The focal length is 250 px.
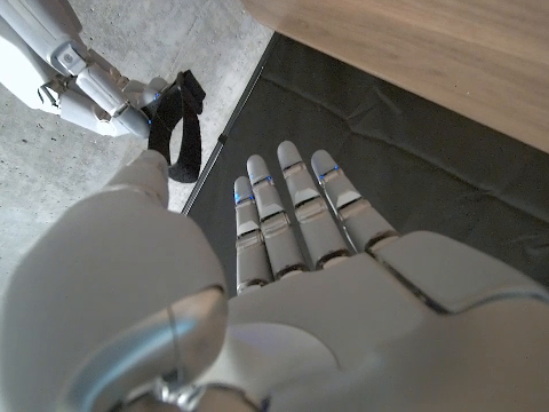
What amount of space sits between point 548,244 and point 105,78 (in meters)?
0.550

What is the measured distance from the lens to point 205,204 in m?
0.842

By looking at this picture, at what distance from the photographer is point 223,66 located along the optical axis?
2.654 ft

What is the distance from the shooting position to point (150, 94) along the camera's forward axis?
0.699 feet

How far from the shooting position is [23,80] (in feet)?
0.614

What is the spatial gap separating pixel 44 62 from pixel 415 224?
52.6 centimetres

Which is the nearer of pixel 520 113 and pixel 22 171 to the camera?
pixel 520 113

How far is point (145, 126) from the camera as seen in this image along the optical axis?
21.3cm

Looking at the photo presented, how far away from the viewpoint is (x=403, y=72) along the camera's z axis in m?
0.470

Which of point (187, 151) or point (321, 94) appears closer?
point (187, 151)

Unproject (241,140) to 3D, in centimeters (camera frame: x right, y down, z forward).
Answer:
(-10.4, -18.7, 79.3)

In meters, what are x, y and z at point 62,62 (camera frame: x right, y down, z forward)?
(-0.141, -0.087, 0.163)

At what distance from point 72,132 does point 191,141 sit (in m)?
0.643

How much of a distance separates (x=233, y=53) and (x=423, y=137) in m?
0.606

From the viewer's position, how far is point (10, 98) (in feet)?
1.782

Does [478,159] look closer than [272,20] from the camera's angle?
Yes

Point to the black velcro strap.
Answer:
(176, 128)

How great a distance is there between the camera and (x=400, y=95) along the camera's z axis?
1.732 feet
